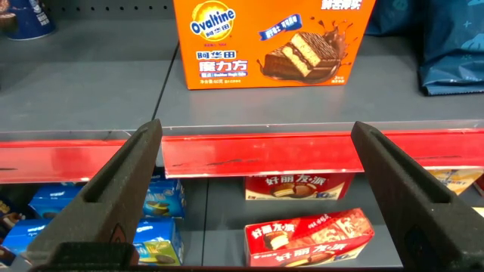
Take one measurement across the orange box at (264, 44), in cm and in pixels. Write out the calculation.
True span ≈ 18.3 cm
Opposite edges: (181, 44), (359, 44)
Span in pixels = 359 - 181 = 178 px
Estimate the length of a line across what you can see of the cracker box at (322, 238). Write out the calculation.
True span ≈ 25.3 cm
Opposite edges: (246, 250), (373, 231)
Span in pixels = sqrt((373 - 246)^2 + (250 - 231)^2) = 128 px
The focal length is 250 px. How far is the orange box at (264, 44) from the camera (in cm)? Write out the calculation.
Distance from the camera = focal length * true span / span in pixels = 250 * 18.3 / 178 = 25.7 cm
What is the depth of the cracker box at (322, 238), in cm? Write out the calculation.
Distance from the camera = focal length * true span / span in pixels = 250 * 25.3 / 128 = 49.4 cm
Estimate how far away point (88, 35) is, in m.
0.388
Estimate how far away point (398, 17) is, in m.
0.373
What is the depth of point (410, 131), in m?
0.239
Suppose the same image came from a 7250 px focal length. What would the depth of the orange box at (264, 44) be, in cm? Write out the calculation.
Distance from the camera = focal length * true span / span in pixels = 7250 * 18.3 / 178 = 745.4 cm
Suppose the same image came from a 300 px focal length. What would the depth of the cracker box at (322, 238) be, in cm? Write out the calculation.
Distance from the camera = focal length * true span / span in pixels = 300 * 25.3 / 128 = 59.3 cm
